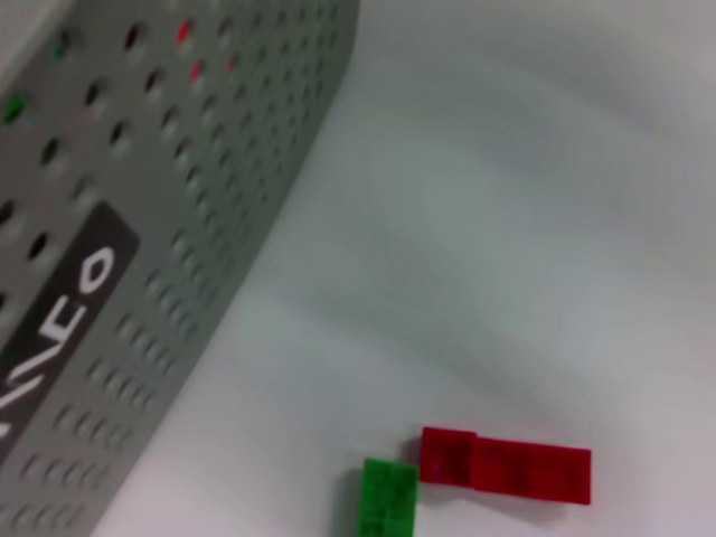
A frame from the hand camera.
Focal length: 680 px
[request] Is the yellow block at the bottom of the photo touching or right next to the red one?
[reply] The block right beside the red one is green, not yellow.
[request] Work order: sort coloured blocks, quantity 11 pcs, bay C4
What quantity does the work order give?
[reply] 11 pcs
[request] Given the bin wall at (169, 168) and the surface at (302, 162), return the one closer to the camera. Answer in a sentence.
[reply] Of the bin wall at (169, 168) and the surface at (302, 162), the camera is closer to the bin wall at (169, 168).
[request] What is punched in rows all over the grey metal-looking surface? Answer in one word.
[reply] Holes
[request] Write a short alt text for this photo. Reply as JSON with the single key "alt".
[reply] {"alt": "Red and green blocks on a pale surface beside a grey perforated object with a dark label"}
